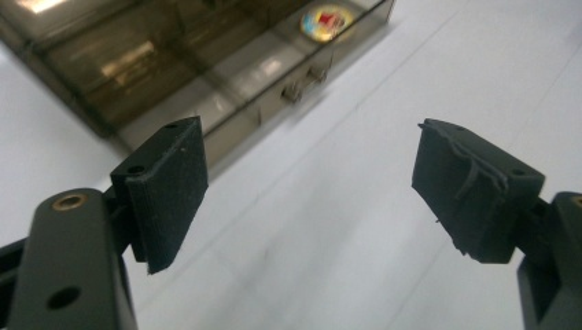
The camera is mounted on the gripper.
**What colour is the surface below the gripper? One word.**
White

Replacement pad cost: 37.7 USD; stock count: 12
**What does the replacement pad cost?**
The replacement pad costs 37.7 USD.

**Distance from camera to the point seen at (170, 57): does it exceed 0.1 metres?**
yes

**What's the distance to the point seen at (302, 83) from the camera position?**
0.195 metres

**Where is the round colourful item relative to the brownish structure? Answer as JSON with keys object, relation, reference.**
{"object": "round colourful item", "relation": "in or on", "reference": "brownish see-through structure"}

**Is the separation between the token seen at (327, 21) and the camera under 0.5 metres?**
yes

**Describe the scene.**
Two dark gripper fingers are open above a pale, smooth surface with faint lines. Beyond them is a brownish, see-through structure with a straight edge and small knobs or fittings on its side. A small, round, colourful item is near its far corner.

